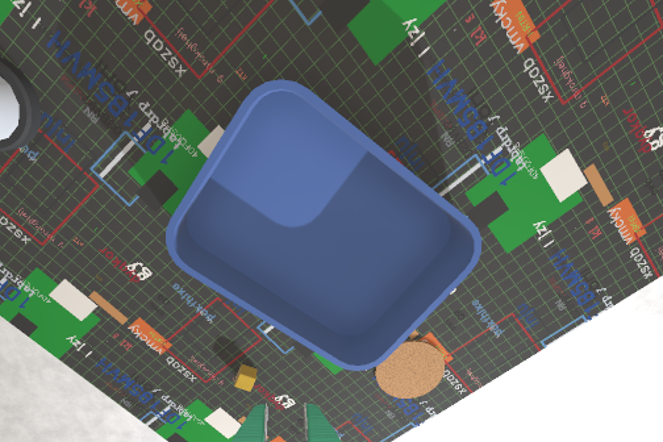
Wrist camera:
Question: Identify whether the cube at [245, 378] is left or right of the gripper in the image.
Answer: left

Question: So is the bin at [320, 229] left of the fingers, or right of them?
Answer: right

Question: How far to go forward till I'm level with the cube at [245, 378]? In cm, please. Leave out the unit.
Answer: 29.4

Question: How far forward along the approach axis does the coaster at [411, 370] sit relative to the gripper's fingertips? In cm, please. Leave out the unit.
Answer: 31.2

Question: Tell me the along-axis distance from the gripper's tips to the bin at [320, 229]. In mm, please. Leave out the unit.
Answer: 318

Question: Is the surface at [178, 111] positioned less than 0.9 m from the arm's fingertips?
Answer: yep

